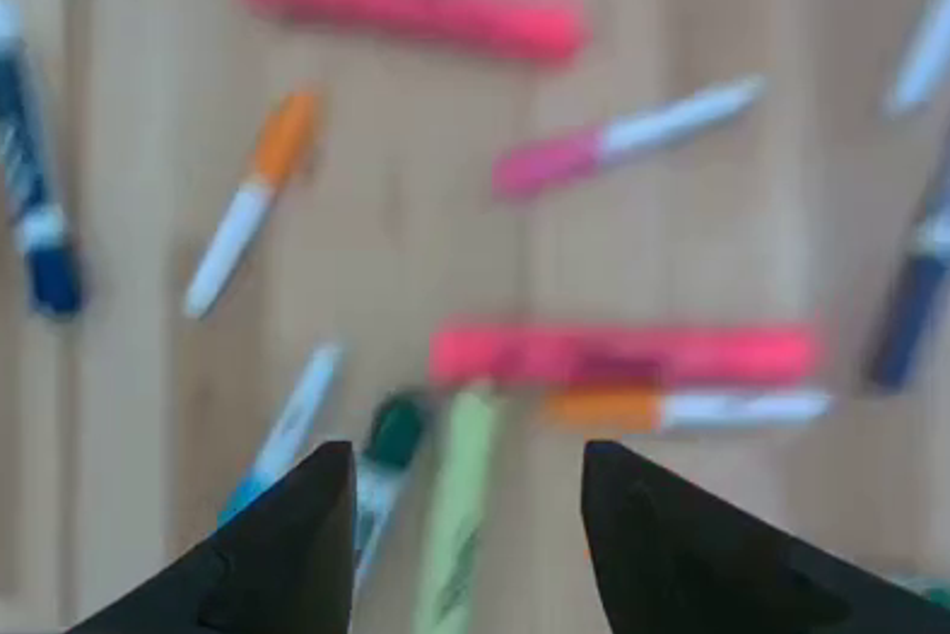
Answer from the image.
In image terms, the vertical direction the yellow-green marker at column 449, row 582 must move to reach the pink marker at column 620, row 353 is up.
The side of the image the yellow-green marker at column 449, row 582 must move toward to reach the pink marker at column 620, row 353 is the right.
